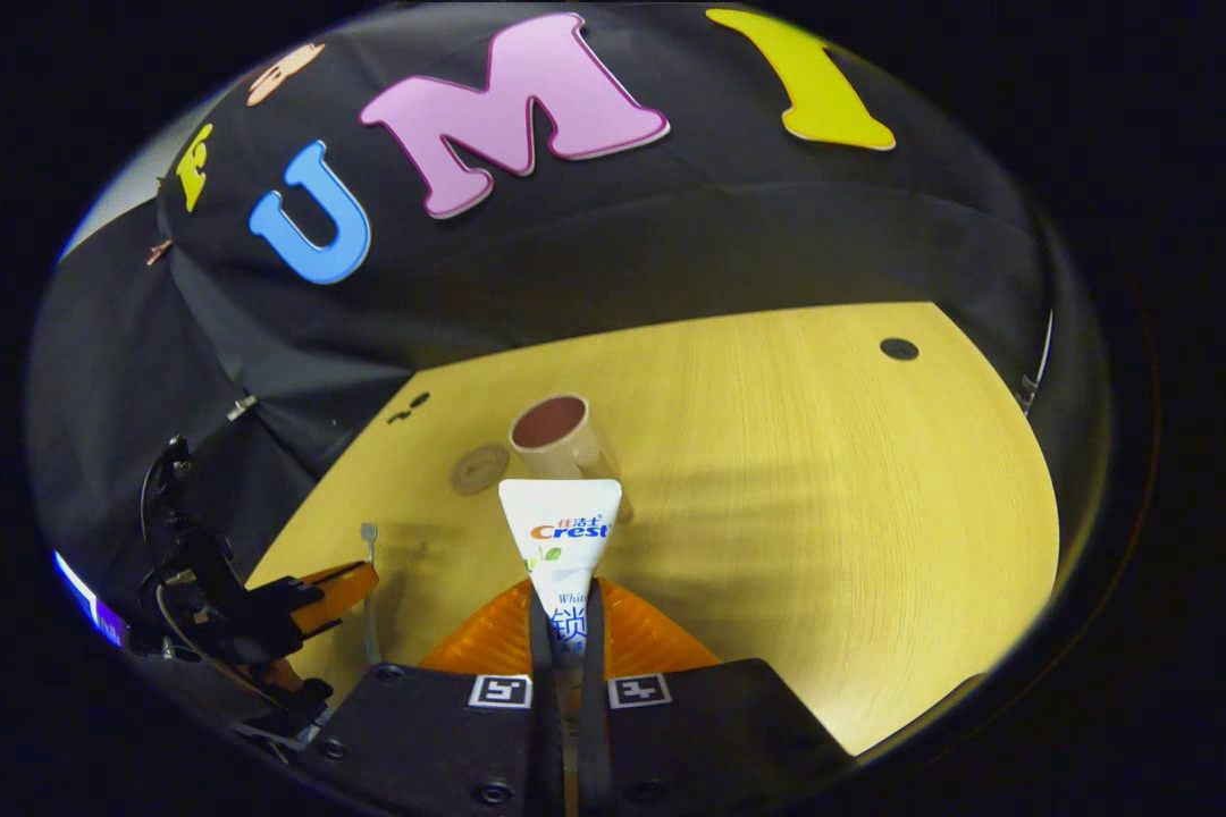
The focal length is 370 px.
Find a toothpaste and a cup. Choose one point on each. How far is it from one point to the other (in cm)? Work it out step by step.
Toothpaste: at (557, 508), depth ≈ 14.0 cm
Cup: at (584, 457), depth ≈ 26.4 cm
Offset in the image plane ≈ 1.9 cm
Depth offset = 26.4 - 14.0 = 12.4 cm
Distance = √(offset in the image plane² + depth offset²) = √(1.9² + 12.4²) = 12.5 cm
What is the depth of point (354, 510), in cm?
52.1
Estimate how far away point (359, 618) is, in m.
0.33
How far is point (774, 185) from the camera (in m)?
0.30
